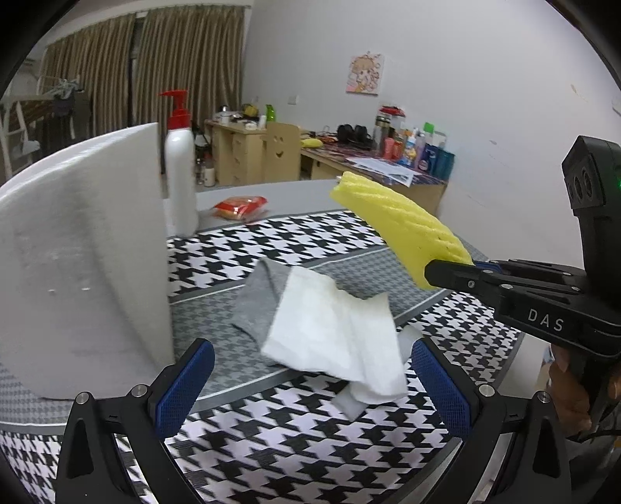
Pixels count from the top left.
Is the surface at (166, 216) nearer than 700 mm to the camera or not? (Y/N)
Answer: Y
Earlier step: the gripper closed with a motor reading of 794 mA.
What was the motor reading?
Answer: 794 mA
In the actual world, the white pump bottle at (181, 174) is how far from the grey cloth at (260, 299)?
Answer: 187 mm
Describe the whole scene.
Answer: A table with a black-and-white patterned cover holds white and grey cloths, a pump bottle, a red packet and a large white object. On the right, a hand holds a black gripper with a yellow ridged object in its jaws. Behind are cluttered desks, curtains and a pale wall with a small picture.
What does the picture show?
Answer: It shows a gripper's view of a patterned table with cloths on it, while another black gripper holds a yellow object above them.
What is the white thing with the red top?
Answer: It is a pump bottle.
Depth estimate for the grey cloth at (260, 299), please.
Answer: 203 mm
